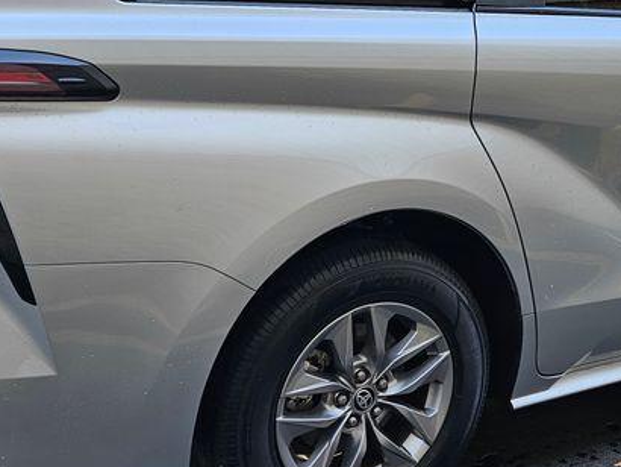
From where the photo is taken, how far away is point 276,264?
8.14 feet

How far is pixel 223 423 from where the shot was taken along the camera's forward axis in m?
2.57

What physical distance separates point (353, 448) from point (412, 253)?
1.67ft

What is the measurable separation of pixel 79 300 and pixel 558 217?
1261mm

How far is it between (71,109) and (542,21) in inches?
49.1

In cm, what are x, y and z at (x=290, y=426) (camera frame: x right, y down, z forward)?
(-4, 45, 268)

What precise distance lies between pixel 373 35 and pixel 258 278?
2.04 ft

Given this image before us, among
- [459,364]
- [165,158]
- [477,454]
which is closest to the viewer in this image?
[165,158]

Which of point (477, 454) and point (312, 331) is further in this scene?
point (477, 454)

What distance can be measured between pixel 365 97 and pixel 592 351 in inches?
43.5

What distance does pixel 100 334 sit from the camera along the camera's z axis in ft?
7.76

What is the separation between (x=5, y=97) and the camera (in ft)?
7.23

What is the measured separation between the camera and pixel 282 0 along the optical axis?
2503mm

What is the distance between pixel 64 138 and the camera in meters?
2.24

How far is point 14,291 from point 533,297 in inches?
52.7

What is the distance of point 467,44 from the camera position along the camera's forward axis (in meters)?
2.68

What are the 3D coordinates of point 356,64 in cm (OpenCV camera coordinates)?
(11, -39, 253)

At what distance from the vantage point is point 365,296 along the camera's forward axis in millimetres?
2662

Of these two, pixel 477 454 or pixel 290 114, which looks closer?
pixel 290 114

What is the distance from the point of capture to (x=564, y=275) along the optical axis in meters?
2.95

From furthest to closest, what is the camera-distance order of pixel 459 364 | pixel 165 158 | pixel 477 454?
pixel 477 454, pixel 459 364, pixel 165 158

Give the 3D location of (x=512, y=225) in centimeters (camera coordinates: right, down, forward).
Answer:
(52, -2, 281)

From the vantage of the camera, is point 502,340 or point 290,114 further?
point 502,340
